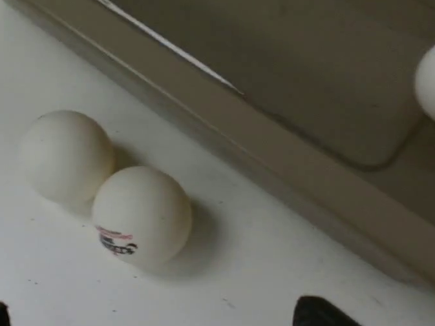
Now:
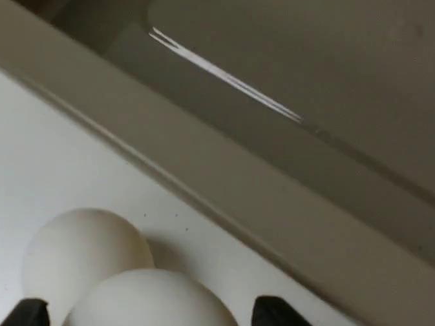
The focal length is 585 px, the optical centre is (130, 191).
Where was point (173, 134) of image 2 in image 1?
[119, 25]
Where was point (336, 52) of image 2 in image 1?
[230, 19]
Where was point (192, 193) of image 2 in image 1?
[130, 57]
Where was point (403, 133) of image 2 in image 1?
[272, 75]
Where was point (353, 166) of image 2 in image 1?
[238, 96]
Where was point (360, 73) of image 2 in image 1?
[246, 34]
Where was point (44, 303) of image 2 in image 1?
on the gripper
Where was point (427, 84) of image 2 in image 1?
[290, 43]
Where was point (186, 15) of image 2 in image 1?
out of view
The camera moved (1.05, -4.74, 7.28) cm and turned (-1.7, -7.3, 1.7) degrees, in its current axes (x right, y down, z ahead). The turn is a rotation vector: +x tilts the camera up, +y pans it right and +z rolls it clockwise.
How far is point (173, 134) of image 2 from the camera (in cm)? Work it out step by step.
In image 1: (119, 25)
Lens distortion: small
Without the rotation = (119, 25) rotated by (1.7, 7.3, -1.7) degrees = (189, 4)
Shift in y = 4 - 134 = -130 px
Pixels from centre = 4 - 191 = -187 px
Depth = (focal length × move down - pixels from centre × move ahead) / shift = (585 × (-4.74) - (-187) × 7.28) / (-130) = (-2772.9 - (-1361.36)) / (-130) = -1411.54 / (-130) = 10.9 cm
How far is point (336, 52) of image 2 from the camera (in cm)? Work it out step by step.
In image 1: (230, 19)
Lens distortion: small
Without the rotation = (230, 19) rotated by (1.7, 7.3, -1.7) degrees = (305, -10)
Shift in y = -10 - 52 = -62 px
Pixels from centre = -10 - 191 = -201 px
Depth = (focal length × move down - pixels from centre × move ahead) / shift = (585 × (-4.74) - (-201) × 7.28) / (-62) = (-2772.9 - (-1463.28)) / (-62) = -1309.62 / (-62) = 21.1 cm
